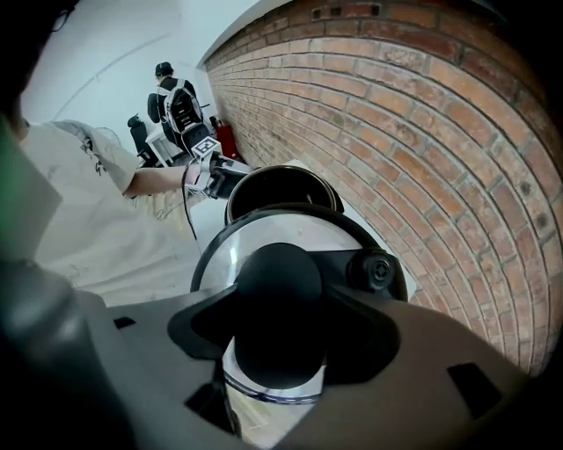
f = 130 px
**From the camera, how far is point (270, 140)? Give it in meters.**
Roughly 0.833 meters from the viewpoint.

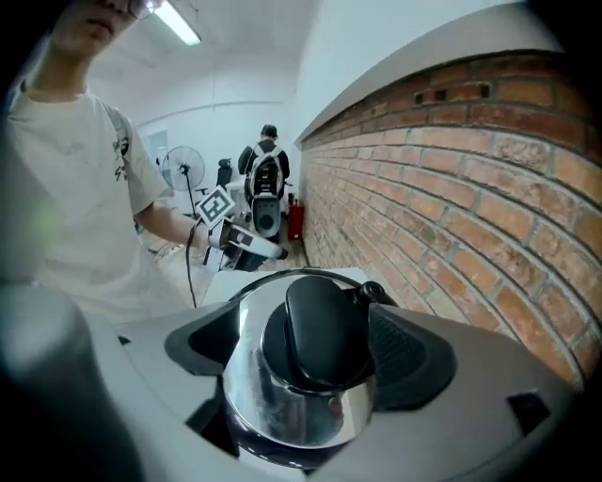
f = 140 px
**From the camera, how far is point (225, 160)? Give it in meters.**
Roughly 2.235 meters from the viewpoint.

